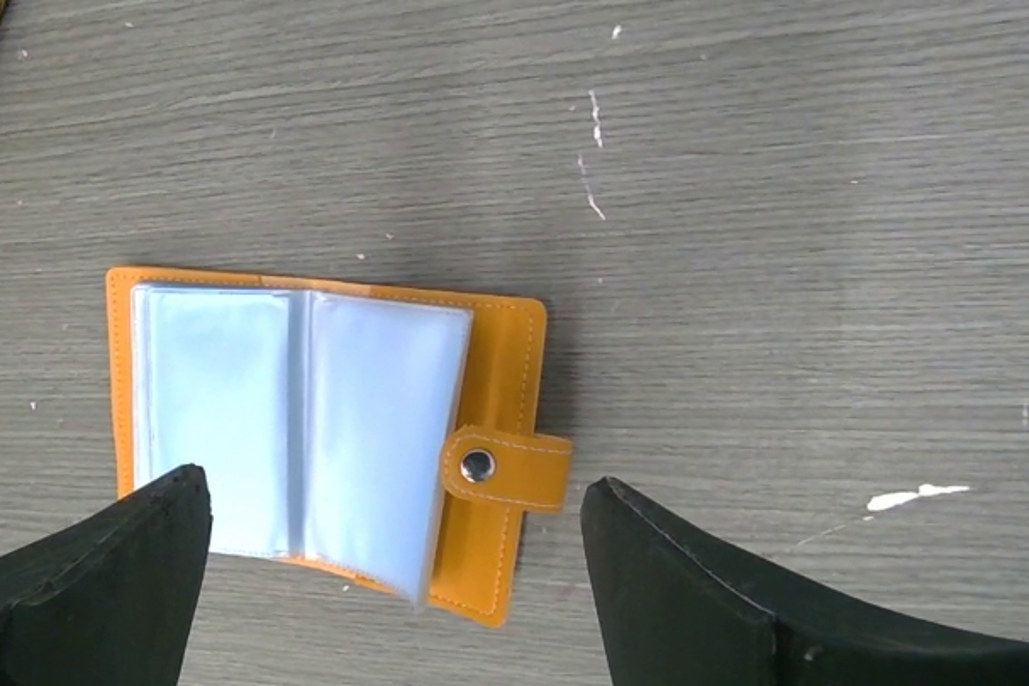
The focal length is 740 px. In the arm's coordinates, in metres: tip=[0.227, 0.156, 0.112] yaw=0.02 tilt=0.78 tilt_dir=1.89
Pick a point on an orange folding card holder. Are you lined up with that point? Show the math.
Orange folding card holder: at (528, 483)
Spot straight below the gripper: (455, 442)
Error right in the image: about 0.021 m
Error up in the image: about -0.010 m
Image right, in the arm's axes = (cos(yaw), sin(yaw)) = (cos(0.02), sin(0.02)) = (1.000, 0.020)
Image up, in the arm's axes = (-sin(yaw), cos(yaw)) = (-0.020, 1.000)
Move = error right * image right + error up * image up = 0.021 * (1.000, 0.020) + (-0.010) * (-0.020, 1.000) = (0.021, -0.010) m
Target = tip + move = (0.227, 0.156) + (0.021, -0.010) = (0.248, 0.146) m
Length of the move = sqrt(0.021^2 + (-0.010)^2) = 0.023 m
Lined up (within 0.02 m)? 0.023 >= 0.02, so no
